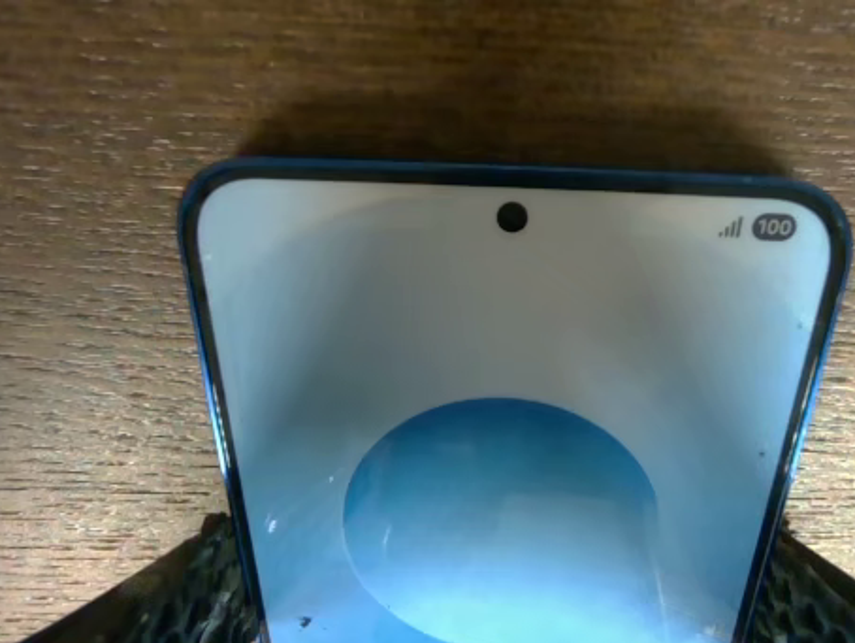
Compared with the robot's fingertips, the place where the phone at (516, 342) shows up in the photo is higher.
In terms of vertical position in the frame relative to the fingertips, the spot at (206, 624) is further down.
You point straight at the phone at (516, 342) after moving 1mm right and 40mm up.
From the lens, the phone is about 72mm away.
